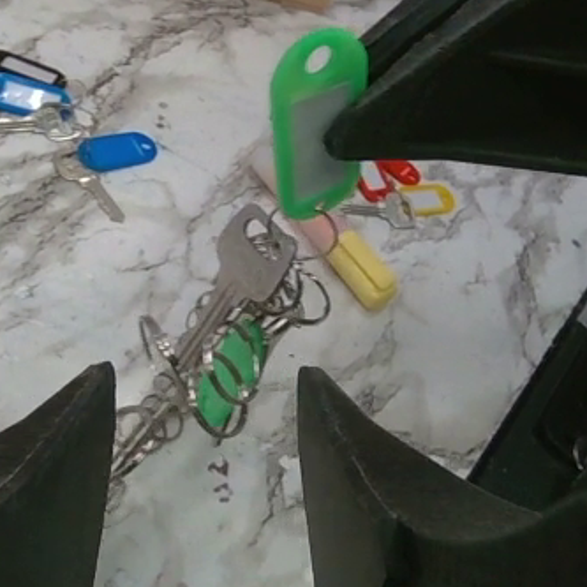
What's the sideways correction so the jaws line up with the green tag located at (311, 92) in mm?
Answer:
right 22 millimeters
So is the blue key located at (111, 152) left of the fingers, or right of them?
Answer:
left
Report the depth value at the green tag located at (311, 92). (Unit: mm)
Answer:
about 140 millimeters
